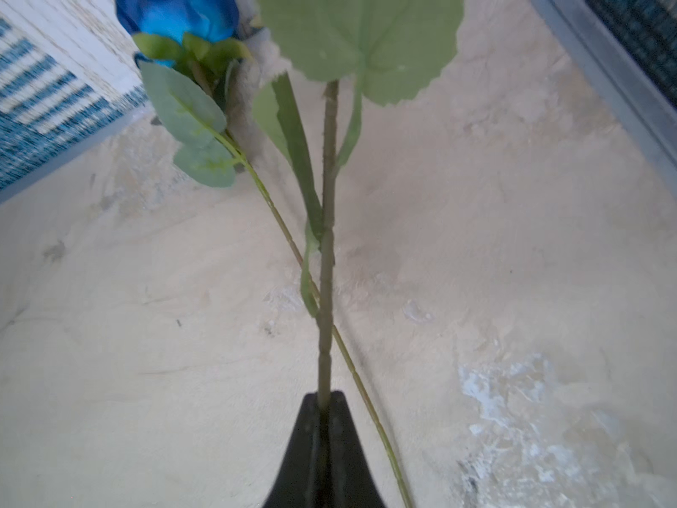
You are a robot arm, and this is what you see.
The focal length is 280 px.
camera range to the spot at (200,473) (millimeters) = 164
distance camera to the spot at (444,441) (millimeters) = 145
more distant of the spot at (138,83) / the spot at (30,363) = spot at (138,83)
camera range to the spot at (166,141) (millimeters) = 213
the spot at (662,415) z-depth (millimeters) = 132
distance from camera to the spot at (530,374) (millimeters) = 144
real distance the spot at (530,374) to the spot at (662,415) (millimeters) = 50
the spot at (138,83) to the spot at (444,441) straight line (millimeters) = 332
